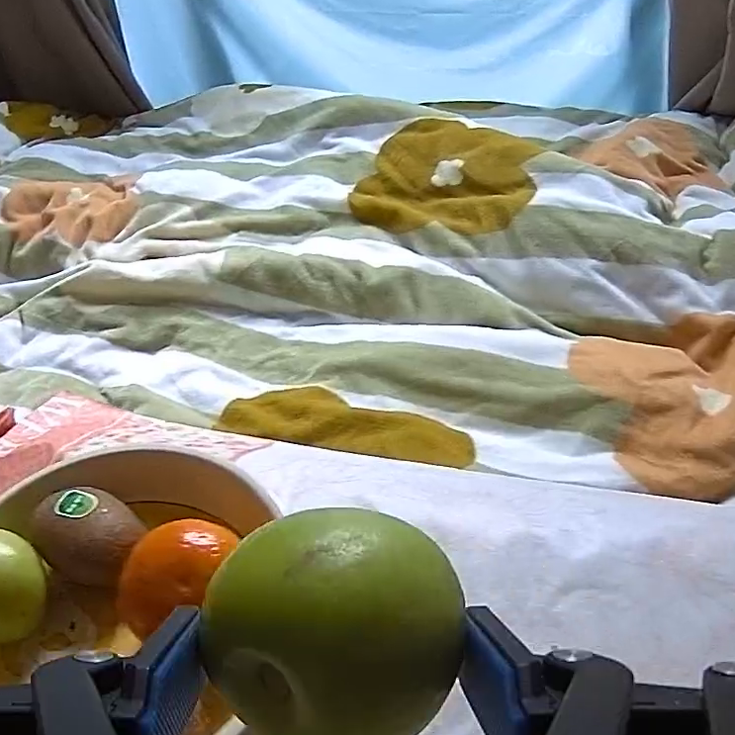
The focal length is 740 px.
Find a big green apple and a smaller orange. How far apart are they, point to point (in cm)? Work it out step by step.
Big green apple: pixel (333, 635), depth ≈ 11.6 cm
Smaller orange: pixel (173, 571), depth ≈ 29.6 cm
Offset in the image plane ≈ 6.6 cm
Depth offset = 29.6 − 11.6 = 18.0 cm
Distance = √(offset in the image plane² + depth offset²) = √(6.6² + 18.0²) = 19.2 cm
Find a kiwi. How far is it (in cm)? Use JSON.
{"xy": [98, 536], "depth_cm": 34.0}
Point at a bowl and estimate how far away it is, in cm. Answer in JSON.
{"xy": [251, 491], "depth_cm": 35.1}
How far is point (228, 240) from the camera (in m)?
0.945
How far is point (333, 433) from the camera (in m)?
0.679
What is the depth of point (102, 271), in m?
0.913
